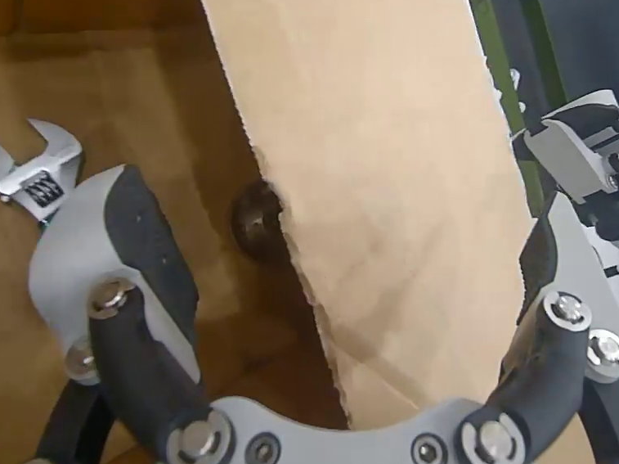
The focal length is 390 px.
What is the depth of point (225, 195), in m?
0.250
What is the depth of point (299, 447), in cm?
5.7
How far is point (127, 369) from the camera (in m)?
0.066
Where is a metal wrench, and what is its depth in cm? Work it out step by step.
Pixel: (37, 179)
Edges: (8, 202), (60, 126)
Size in the image = √((60 - 8)² + (202 - 126)²) = 92 px
Real size ≈ 4.4 cm
Distance = focal length · real size / size in the image = 390 · 4.4 / 92 = 18.7 cm
